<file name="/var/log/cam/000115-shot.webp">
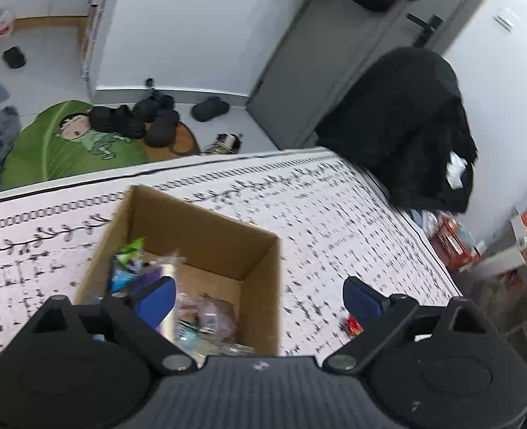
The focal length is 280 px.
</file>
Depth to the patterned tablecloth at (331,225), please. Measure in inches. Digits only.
18.4
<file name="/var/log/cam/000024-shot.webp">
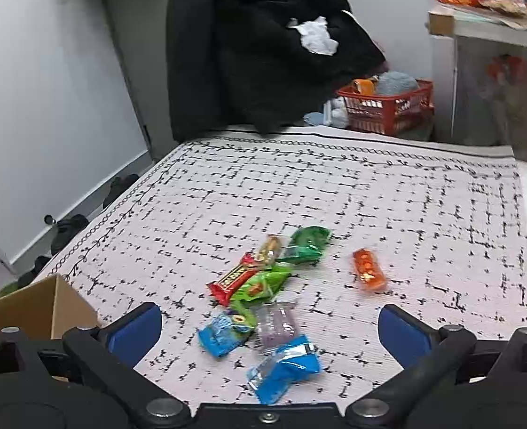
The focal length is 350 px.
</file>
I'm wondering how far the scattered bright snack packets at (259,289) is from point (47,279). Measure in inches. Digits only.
9.0
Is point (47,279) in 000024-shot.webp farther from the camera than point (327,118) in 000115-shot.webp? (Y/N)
N
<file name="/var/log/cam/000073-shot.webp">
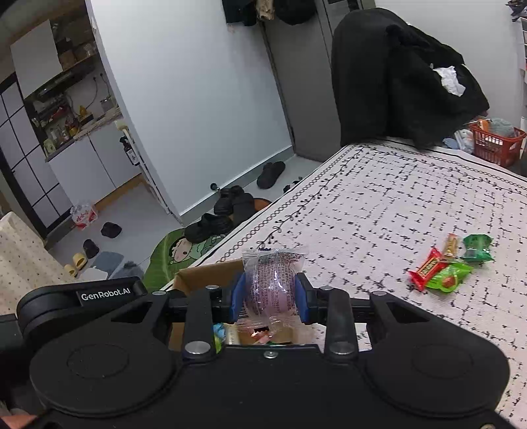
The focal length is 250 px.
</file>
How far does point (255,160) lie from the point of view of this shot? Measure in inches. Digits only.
60.3
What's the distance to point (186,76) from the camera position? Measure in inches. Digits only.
42.1
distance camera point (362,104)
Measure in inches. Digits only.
20.3
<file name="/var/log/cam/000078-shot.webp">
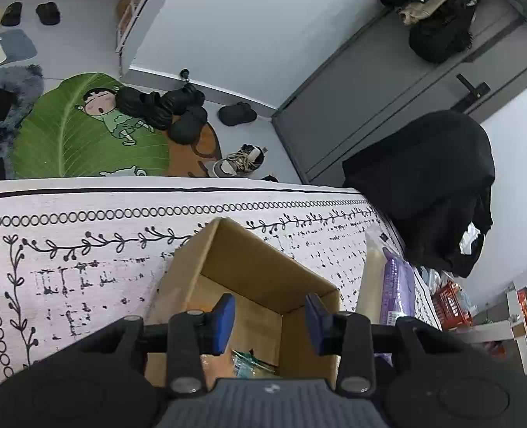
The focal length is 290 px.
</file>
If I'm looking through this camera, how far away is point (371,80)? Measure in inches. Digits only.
47.8
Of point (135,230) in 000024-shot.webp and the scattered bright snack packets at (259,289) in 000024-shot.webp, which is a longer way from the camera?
point (135,230) in 000024-shot.webp
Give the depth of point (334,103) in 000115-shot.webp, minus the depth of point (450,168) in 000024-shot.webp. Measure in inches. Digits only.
29.2
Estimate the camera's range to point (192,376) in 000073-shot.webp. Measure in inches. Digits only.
1.8
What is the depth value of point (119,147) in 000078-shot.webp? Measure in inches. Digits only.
34.1
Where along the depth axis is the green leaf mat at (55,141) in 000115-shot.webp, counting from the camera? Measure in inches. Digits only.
31.5
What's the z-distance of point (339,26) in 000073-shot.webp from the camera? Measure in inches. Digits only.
20.7
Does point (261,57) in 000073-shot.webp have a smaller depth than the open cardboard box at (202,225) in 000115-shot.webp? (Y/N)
N
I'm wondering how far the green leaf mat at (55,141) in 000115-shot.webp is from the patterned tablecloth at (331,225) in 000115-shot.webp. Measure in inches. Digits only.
38.7
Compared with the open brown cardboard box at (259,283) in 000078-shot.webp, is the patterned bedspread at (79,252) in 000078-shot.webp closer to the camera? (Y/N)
Y
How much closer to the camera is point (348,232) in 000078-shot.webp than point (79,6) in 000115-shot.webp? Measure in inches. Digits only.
30.7
